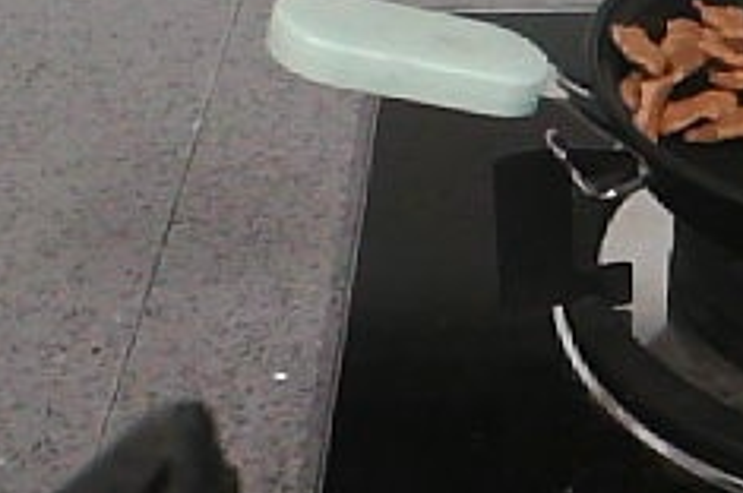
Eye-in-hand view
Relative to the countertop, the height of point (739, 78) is 3.0 inches.
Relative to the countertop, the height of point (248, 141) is 0.0 inches.
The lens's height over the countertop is 11.4 inches.
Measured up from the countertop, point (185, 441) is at 8.3 inches.
